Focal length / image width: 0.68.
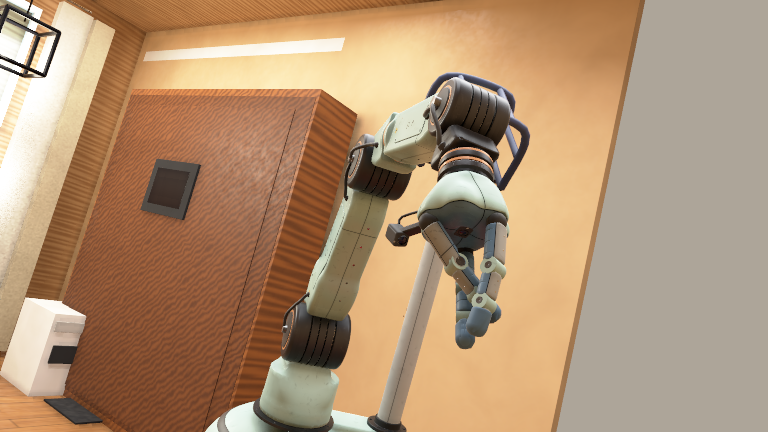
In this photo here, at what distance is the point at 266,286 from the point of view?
2.84 meters

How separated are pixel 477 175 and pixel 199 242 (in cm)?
294.3

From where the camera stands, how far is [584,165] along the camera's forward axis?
2.46m

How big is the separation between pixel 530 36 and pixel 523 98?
35.3cm

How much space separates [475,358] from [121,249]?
2544 millimetres

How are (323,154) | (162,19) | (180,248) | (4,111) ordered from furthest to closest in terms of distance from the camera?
(162,19), (4,111), (180,248), (323,154)

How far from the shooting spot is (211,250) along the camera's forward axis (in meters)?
3.13

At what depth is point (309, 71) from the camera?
363.2 cm

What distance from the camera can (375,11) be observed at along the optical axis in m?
3.43

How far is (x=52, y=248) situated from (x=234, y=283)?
2.59 meters

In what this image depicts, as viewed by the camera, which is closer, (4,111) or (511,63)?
(511,63)

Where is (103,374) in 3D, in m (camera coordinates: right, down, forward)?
(-1.807, 1.021, 3.392)

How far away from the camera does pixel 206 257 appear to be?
123.39 inches

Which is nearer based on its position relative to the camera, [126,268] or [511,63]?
[511,63]

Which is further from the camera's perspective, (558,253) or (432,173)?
(432,173)

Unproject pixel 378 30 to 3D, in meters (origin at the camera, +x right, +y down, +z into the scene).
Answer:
(-0.035, -1.190, 3.379)

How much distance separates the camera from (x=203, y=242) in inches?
125.28

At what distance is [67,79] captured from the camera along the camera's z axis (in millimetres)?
4212

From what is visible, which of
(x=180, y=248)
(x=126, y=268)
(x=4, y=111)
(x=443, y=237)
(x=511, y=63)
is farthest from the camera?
(x=4, y=111)

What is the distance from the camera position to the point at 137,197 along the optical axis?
12.063 feet

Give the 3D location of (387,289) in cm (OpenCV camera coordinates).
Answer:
(1.9, 40.1, 287.2)

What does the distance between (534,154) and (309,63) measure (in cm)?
180.2

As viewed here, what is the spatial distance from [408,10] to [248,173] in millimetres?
1414
